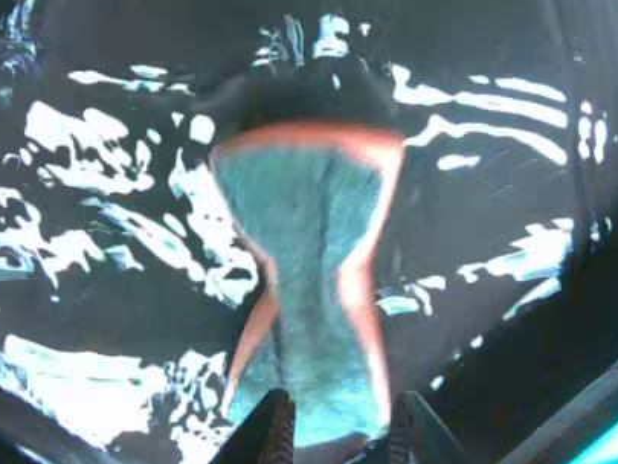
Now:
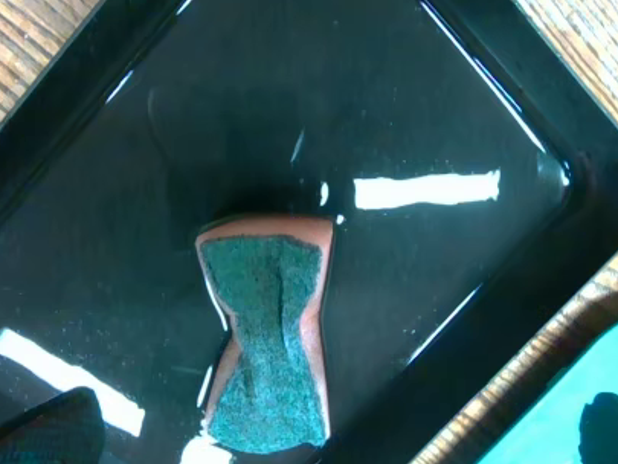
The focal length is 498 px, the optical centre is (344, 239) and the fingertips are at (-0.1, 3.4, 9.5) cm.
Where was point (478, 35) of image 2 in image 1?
out of view
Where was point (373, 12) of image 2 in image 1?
out of view
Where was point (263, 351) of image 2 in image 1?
[300, 312]
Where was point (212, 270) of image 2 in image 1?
[232, 195]
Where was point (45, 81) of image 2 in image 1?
out of view
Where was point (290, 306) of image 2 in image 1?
[336, 247]
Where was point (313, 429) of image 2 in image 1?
[365, 414]
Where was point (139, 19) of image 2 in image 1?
out of view
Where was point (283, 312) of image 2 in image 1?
[325, 255]
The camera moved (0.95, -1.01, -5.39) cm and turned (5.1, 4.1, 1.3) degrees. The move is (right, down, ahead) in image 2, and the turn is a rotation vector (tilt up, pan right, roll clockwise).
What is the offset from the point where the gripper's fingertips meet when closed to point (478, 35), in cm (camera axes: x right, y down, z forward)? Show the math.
Same point in image 1: out of view, so can't triangulate
Depth by eye ≈ 19.3 cm
Right of the camera = (x - centre x) × depth / focal length = (478 - 344) × 19.3 / 498 = 5.2 cm
Down from the camera = (y - centre y) × depth / focal length = (35 - 239) × 19.3 / 498 = -7.9 cm
From the fingertips = (right, down, depth) - fingertips = (5.2, -7.9, 19.3) - (-0.1, 3.4, 9.5) = (5.3, -11.3, 9.8) cm
Between the fingers? no
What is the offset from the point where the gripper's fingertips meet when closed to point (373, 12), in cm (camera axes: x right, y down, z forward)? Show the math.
Same point in image 1: out of view, so can't triangulate
Depth by eye ≈ 19.1 cm
Right of the camera = (x - centre x) × depth / focal length = (373 - 344) × 19.1 / 498 = 1.1 cm
Down from the camera = (y - centre y) × depth / focal length = (12 - 239) × 19.1 / 498 = -8.7 cm
From the fingertips = (right, down, depth) - fingertips = (1.1, -8.7, 19.1) - (-0.1, 3.4, 9.5) = (1.2, -12.1, 9.6) cm
Between the fingers? no
